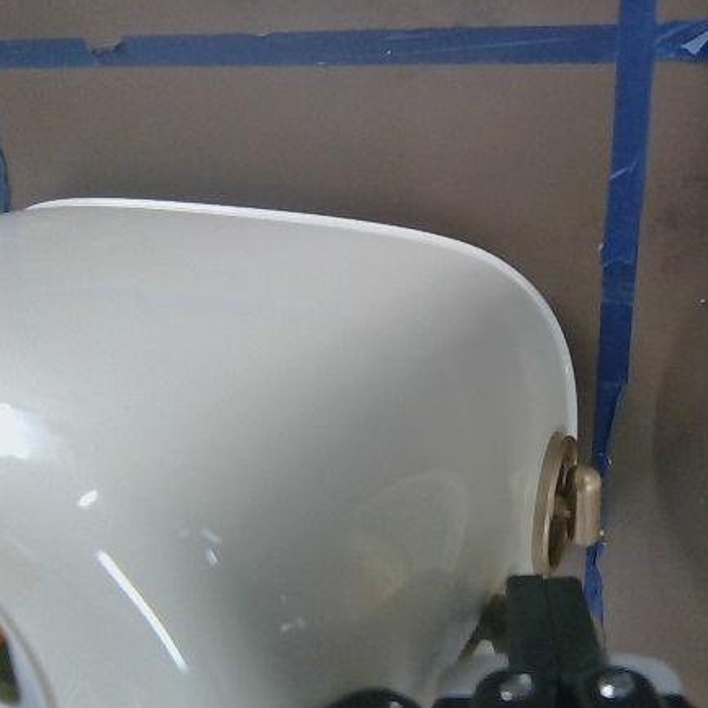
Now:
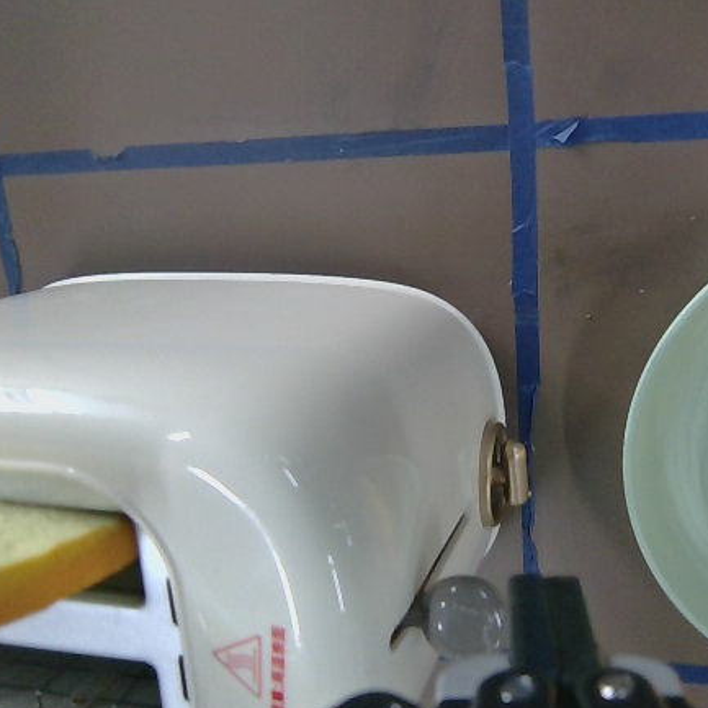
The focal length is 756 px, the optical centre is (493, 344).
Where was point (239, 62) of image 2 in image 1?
out of view
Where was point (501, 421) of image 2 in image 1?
[571, 433]
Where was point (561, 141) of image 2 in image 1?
[692, 52]
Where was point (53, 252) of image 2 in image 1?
[43, 166]
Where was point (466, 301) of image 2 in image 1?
[539, 267]
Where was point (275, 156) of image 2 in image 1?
[304, 56]
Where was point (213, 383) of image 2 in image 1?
[129, 389]
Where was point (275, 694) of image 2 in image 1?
out of view
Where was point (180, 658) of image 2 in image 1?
out of view
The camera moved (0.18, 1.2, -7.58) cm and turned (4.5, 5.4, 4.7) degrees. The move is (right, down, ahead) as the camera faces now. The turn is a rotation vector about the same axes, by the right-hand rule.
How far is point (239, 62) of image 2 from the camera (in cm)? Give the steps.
In image 1: out of view, so can't triangulate
Depth by eye ≈ 30.5 cm
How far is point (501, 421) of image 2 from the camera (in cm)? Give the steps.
In image 1: (571, 433)
Lens distortion: small
With the camera's turn undone = (571, 433) rotated by (-4.5, -5.4, -4.7) degrees = (510, 489)
Shift in y = 489 - 421 = 68 px
Pixels from centre = 489 - 344 = 145 px
Depth = (focal length * move down - pixels from centre * move ahead) / shift = (756 * 1.2 - 145 * (-7.58)) / 68 = (907.2 - (-1099.1)) / 68 = 2006.3 / 68 = 29.5 cm
